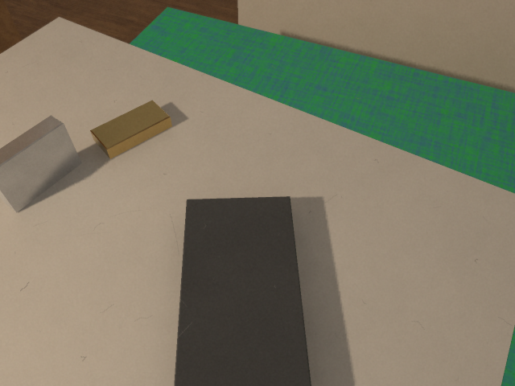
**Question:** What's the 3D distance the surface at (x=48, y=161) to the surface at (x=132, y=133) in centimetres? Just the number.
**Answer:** 6.8

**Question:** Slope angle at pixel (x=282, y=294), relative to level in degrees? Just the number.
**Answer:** 0

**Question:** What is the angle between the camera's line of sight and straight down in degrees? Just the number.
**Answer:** 38

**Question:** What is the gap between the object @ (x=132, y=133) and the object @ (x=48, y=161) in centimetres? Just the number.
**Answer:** 2.0

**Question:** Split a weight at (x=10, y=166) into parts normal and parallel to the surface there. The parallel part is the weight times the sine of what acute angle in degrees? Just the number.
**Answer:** 90

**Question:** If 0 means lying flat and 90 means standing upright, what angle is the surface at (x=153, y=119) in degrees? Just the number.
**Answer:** 1

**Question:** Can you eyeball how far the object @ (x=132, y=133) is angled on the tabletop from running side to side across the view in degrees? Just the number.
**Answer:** 40

